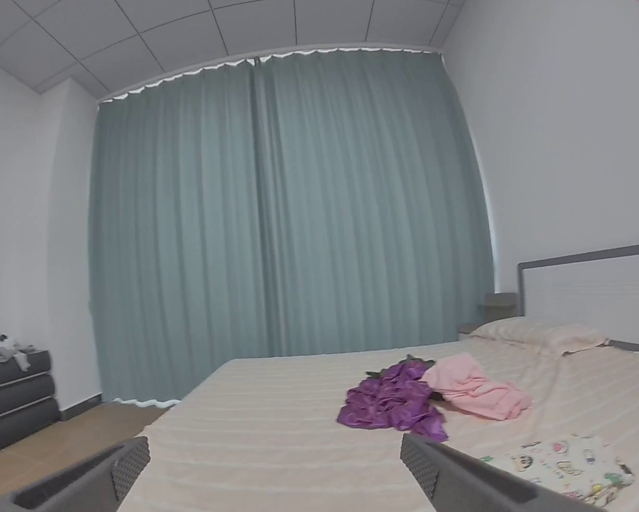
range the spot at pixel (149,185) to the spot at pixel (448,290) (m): 2.45
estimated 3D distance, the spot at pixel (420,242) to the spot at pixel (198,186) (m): 1.69
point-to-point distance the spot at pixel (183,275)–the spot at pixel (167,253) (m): 0.22
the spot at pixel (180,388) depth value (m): 1.72
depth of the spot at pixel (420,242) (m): 1.97
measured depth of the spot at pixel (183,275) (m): 1.83
